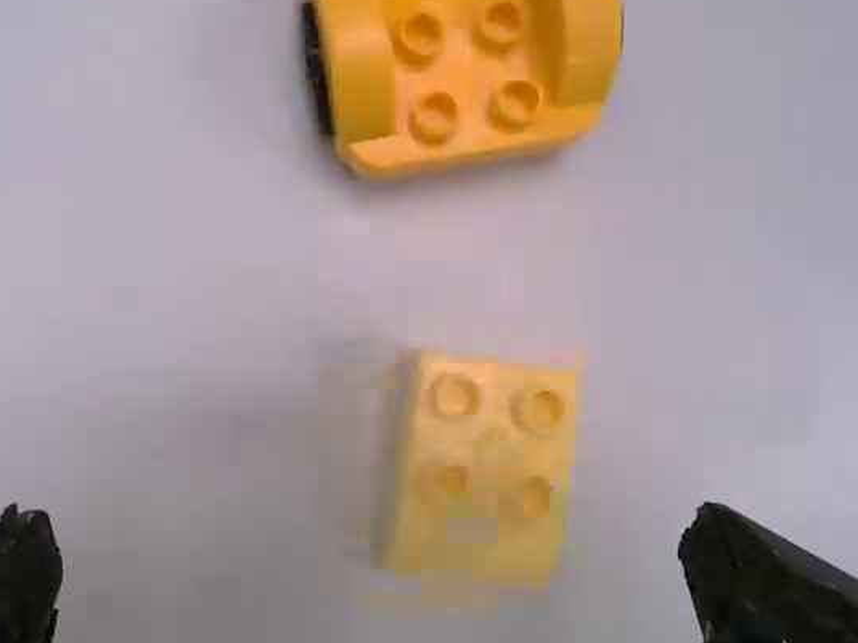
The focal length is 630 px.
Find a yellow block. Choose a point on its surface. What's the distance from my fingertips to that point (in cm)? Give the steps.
Where the fingertips would meet: pixel (360, 545), depth ≈ 9.5 cm
Yellow block: pixel (481, 465), depth ≈ 11.8 cm
Ahead = object depth − fingertip depth = 11.8 − 9.5 = 2.3 cm
Right of the fingertips ≈ 2.3 cm
Down from the fingertips ≈ -0.7 cm
Straight-line distance = √(ahead² + right² + down²) = √(2.3² + 2.3² + (-0.7)²) = 3.3 cm
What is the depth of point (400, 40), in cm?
11.8
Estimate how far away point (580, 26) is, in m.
0.115
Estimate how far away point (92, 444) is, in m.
0.136
